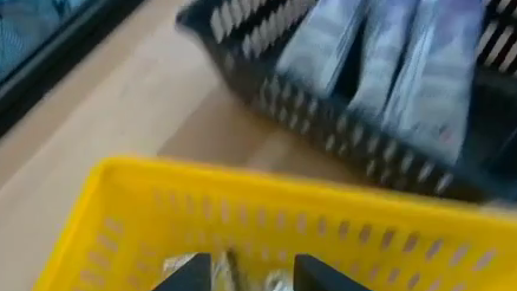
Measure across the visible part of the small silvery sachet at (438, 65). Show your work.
Actual size ≈ 2.8 cm
Opposite edges: (406, 55), (473, 77)
Apparent size = √((473 − 406)² + (77 − 55)²) = 71 px
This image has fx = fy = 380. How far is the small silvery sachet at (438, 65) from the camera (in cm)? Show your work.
Distance = focal length × actual size ÷ apparent size = 380 × 2.8 ÷ 71 = 15.0 cm
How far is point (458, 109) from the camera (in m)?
0.158
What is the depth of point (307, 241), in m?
0.136
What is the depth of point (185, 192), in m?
0.135
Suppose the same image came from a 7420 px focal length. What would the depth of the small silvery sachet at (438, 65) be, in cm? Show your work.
Distance = focal length × actual size ÷ apparent size = 7420 × 2.8 ÷ 71 = 292.6 cm
